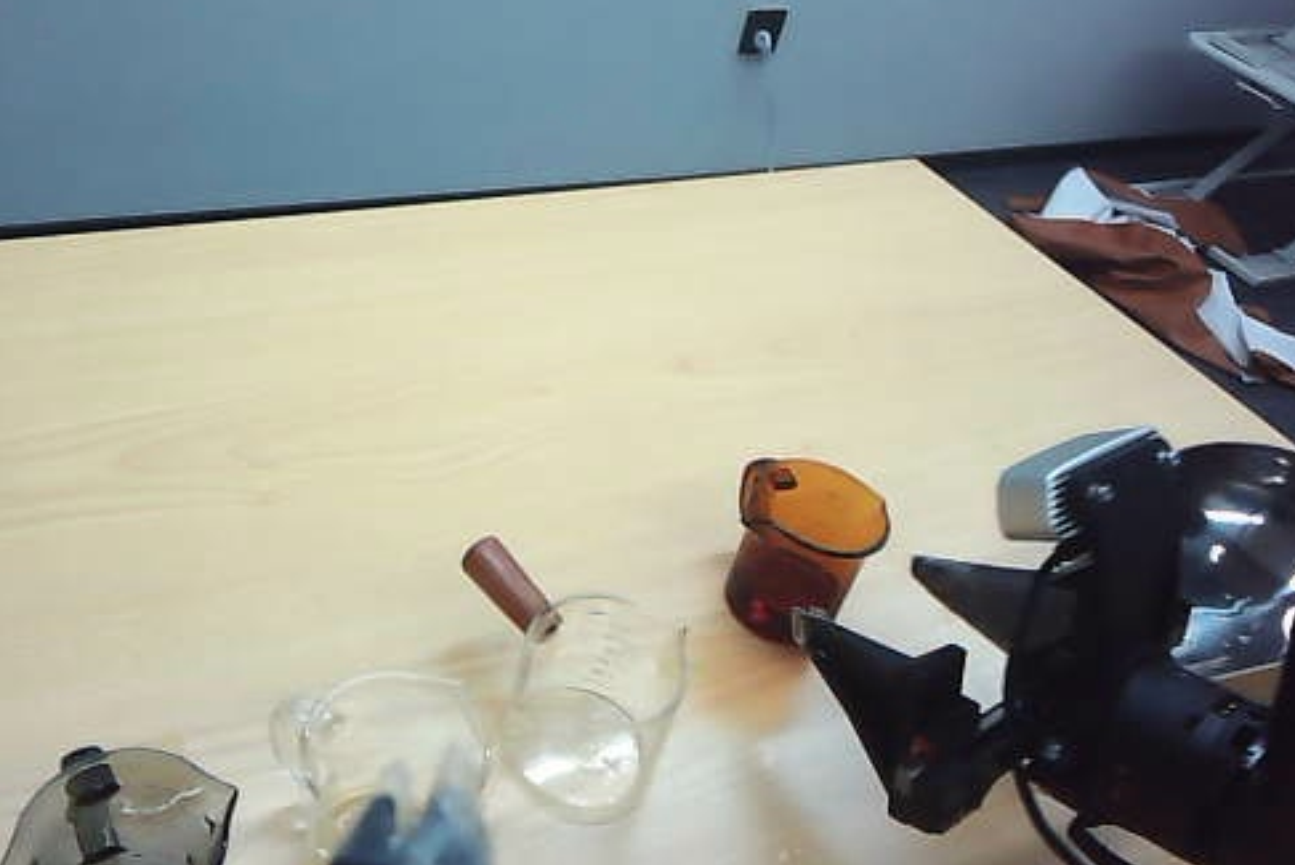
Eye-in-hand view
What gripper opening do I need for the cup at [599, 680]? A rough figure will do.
6 centimetres
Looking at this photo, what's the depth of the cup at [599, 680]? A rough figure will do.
49 centimetres
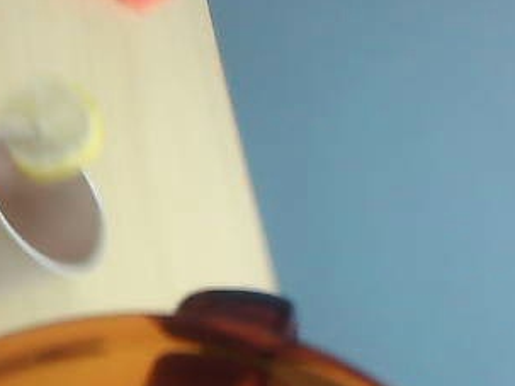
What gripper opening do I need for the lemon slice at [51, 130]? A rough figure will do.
5 centimetres
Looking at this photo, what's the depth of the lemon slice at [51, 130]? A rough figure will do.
37 centimetres
